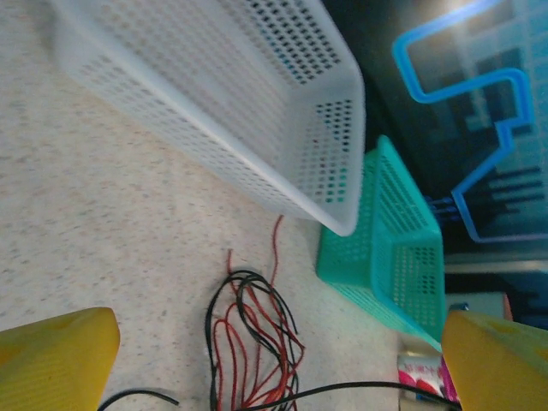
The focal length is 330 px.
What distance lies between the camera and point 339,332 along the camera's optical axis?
0.527m

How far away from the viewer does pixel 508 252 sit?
2.729ft

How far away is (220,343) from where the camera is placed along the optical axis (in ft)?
1.110

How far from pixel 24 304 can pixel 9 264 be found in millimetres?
28

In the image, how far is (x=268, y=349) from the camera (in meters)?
0.384

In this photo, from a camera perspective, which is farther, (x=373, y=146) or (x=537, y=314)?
(x=537, y=314)

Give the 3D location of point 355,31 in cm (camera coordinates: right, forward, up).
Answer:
(12.0, 48.6, 25.5)

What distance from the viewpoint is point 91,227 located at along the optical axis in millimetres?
256

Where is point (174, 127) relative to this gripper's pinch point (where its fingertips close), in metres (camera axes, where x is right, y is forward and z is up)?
(-0.081, 0.172, 0.096)

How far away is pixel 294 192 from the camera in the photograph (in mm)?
293

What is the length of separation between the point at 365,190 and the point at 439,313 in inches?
13.47

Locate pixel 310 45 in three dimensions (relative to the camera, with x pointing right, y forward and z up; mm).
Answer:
(48, 438, 210)

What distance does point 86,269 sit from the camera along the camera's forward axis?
0.249m

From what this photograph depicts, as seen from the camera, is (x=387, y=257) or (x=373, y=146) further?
(x=387, y=257)

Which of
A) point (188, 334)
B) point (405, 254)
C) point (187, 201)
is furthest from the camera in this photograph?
point (405, 254)

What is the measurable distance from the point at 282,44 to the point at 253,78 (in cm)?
5.8

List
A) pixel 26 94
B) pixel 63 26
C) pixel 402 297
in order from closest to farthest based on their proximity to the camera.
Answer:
pixel 63 26, pixel 26 94, pixel 402 297

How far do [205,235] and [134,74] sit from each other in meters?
0.188

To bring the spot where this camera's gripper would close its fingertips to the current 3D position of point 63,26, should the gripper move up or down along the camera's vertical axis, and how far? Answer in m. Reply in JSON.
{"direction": "up", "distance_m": 0.146}

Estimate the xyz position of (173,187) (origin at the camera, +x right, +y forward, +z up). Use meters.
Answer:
(-0.097, 0.322, 0.017)

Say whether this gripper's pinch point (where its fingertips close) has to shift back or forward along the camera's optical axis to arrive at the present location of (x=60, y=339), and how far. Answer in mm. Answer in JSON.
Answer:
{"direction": "back", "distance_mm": 21}

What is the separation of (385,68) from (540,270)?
656 mm

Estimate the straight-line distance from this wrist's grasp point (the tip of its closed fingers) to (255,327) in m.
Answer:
0.299

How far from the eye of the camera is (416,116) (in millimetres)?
583

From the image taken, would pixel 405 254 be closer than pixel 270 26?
No

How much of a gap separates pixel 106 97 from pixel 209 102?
0.123 metres

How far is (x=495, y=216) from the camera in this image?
29.35 inches
